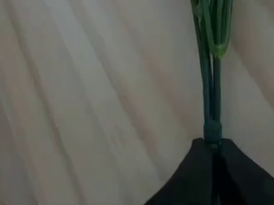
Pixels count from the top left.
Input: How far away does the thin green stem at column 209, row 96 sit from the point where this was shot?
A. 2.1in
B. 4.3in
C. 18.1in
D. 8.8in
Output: B. 4.3in
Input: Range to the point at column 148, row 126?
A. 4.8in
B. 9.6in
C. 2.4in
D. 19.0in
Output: A. 4.8in
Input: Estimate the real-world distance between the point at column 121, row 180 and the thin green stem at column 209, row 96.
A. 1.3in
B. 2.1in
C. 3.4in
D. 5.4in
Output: B. 2.1in
